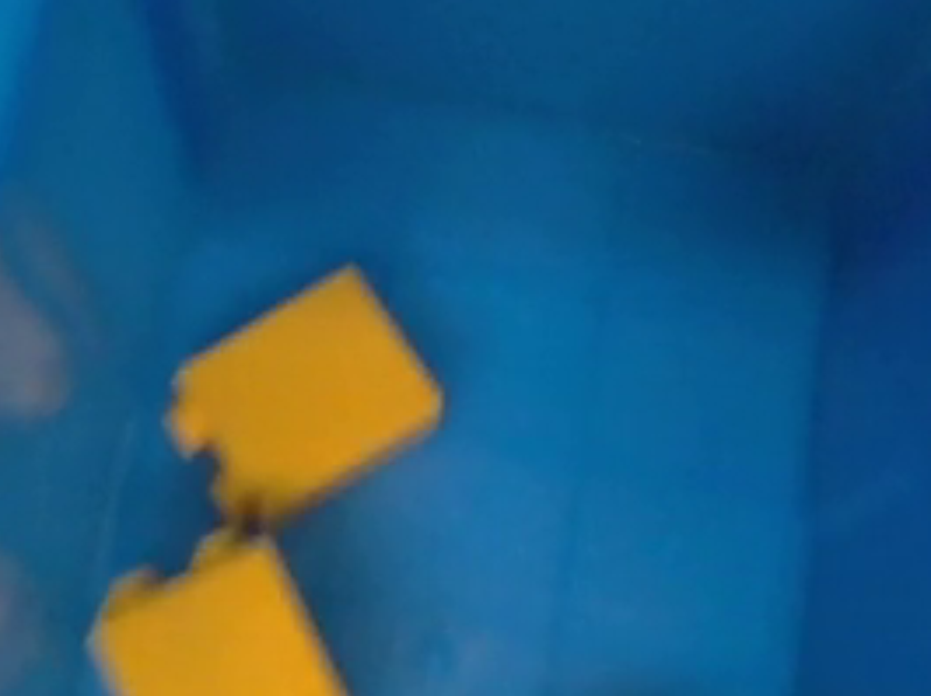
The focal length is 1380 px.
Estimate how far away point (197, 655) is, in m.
0.221
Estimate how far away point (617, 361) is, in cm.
26.5
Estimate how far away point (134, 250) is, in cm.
23.4
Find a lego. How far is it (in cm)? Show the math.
Location: (309, 393)
Endpoints: (214, 453), (403, 339)
Span in pixels = √((403 - 214)² + (453 - 339)²) = 221 px
Real span ≈ 3.9 cm
Depth = focal length · real span / span in pixels = 1380 · 3.9 / 221 = 24.4 cm
